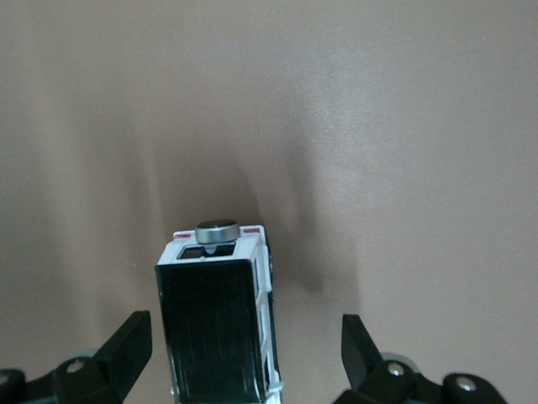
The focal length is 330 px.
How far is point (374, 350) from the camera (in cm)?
11.7
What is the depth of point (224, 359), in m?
0.136
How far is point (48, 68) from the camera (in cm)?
17.7
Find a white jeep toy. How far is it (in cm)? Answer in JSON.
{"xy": [220, 328], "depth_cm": 13.5}
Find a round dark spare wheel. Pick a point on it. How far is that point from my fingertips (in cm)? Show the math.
Where the fingertips would meet: pixel (249, 321), depth ≈ 16.4 cm
Round dark spare wheel: pixel (217, 230), depth ≈ 14.8 cm
Ahead = object depth − fingertip depth = 14.8 − 16.4 = -1.6 cm
Right of the fingertips ≈ -1.4 cm
Down from the fingertips ≈ -4.8 cm
Total distance = √(ahead² + right² + down²) = √((-1.6)² + (-1.4)² + (-4.8)²) = 5.2 cm
